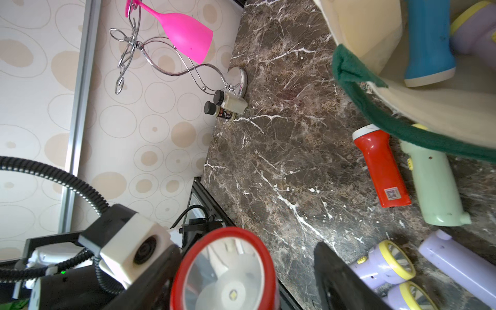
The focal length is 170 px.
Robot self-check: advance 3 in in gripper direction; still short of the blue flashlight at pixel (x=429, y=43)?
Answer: yes
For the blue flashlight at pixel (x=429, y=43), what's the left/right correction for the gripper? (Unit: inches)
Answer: right by 8.8 in
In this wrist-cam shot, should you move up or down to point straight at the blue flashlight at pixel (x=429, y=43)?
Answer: up
